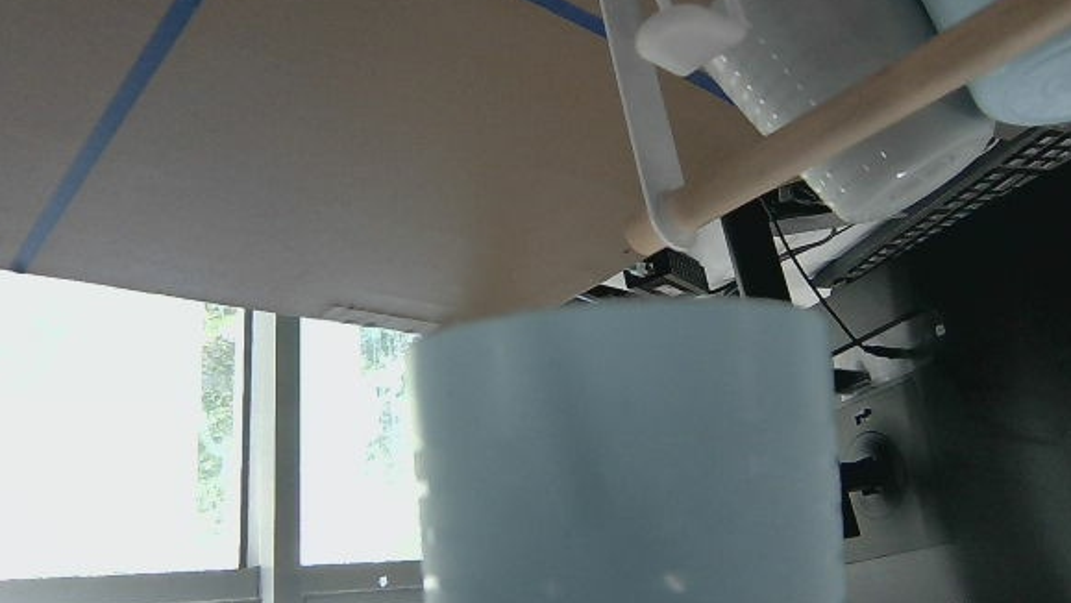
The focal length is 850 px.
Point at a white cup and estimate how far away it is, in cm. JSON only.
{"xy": [627, 457], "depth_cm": 9.6}
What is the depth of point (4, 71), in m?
0.40
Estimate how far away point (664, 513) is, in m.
0.10
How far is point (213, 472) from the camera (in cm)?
203.6
